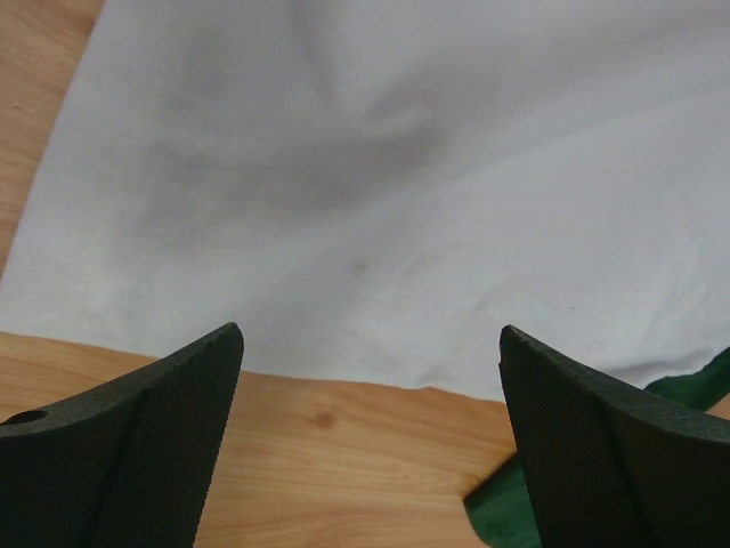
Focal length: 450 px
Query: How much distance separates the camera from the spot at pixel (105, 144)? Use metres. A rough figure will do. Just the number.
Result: 0.16
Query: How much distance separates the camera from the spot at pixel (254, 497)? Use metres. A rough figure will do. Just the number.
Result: 0.28
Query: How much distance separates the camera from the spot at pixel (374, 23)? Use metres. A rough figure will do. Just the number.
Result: 0.18
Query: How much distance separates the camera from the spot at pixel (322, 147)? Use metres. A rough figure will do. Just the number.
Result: 0.19
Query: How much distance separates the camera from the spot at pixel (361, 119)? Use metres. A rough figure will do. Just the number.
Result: 0.20
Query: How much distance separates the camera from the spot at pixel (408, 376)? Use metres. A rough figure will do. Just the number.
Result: 0.28
